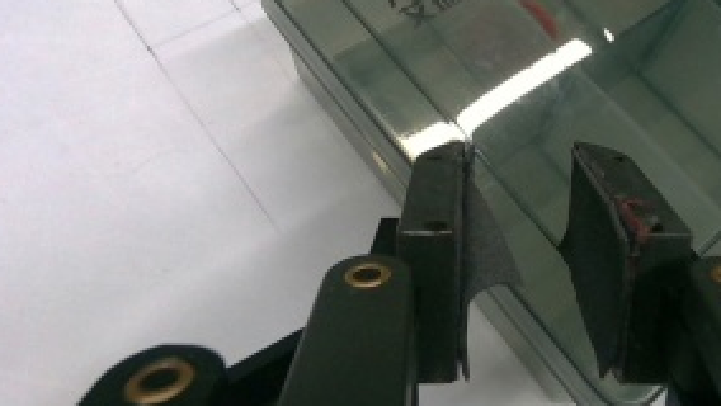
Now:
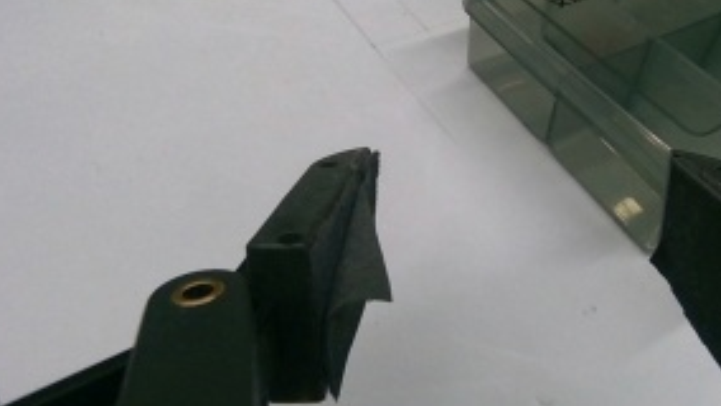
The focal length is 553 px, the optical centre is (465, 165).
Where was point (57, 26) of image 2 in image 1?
out of view
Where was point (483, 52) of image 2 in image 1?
[311, 73]
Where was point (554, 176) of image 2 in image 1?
hidden
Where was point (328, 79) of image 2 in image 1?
[73, 125]
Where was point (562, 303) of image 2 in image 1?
out of view
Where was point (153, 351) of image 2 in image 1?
on the gripper
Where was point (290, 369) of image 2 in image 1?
on the gripper
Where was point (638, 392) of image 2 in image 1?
out of view
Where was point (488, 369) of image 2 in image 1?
out of view
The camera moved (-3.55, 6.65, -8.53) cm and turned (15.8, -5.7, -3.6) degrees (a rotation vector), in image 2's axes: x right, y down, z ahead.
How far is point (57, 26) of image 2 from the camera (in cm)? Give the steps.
Same point in image 1: out of view, so can't triangulate
Depth by eye ≈ 26.3 cm
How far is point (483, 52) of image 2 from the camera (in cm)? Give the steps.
Same point in image 1: (311, 73)
Lens distortion: small
Corrected for the turn = (311, 73) rotated by (-15.8, 5.7, 3.6) degrees = (371, 219)
Shift in y = 219 − 52 = 167 px
Pixels from centre = 219 − 165 = 54 px
Depth = (focal length × move down − pixels from centre × move ahead) / shift = (553 × 6.65 − 54 × (-8.53)) / 167 = (3677.45 − (-460.62)) / 167 = 4138.07 / 167 = 24.8 cm
